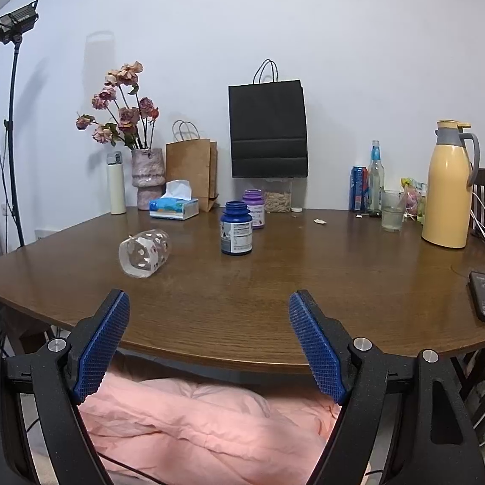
**Question:** the blue pill bottle how wide
**Answer:** 0.061 m

**Question:** How much length does the blue pill bottle have?
**Answer:** 0.104 m

**Question:** Pick the nearer of the blue can at <360, 174> and the blue pill bottle.
**Answer:** the blue pill bottle

**Question:** I'm wondering how far the blue pill bottle at <235, 219> is from the blue can at <360, 174>.
**Answer:** 0.607 m

